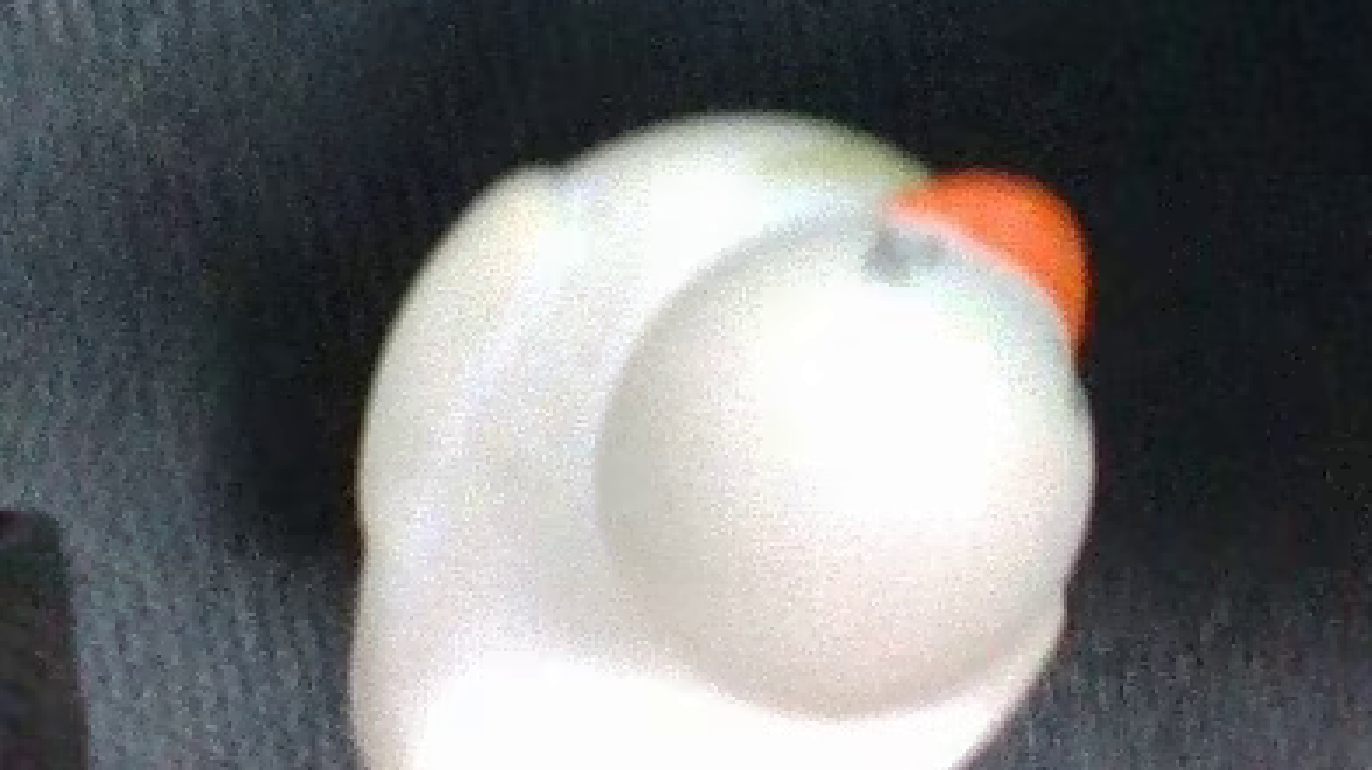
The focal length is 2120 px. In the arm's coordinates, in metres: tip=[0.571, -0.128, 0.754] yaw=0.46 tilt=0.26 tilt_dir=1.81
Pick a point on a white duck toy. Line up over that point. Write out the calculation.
White duck toy: pixel (726, 484)
Spot straight below the gripper: (729, 649)
Offset right in the image ≈ -0.001 m
Offset up in the image ≈ 0.014 m
Image right, in the arm's axes = (cos(yaw), sin(yaw)) = (cos(0.46), sin(0.46)) = (0.896, 0.444)
Image up, in the arm's axes = (-sin(yaw), cos(yaw)) = (-0.444, 0.896)
Move = offset right × image right + offset up × image up = -0.001 × (0.896, 0.444) + 0.014 × (-0.444, 0.896) = (-0.007, 0.012) m
Target = tip + move = (0.571, -0.128) + (-0.007, 0.012) = (0.564, -0.116) m
Distance to move = √((-0.007)² + 0.012²) = 0.014 m
Lined up to begin with (within 0.02 m)? 0.014 < 0.02, so yes
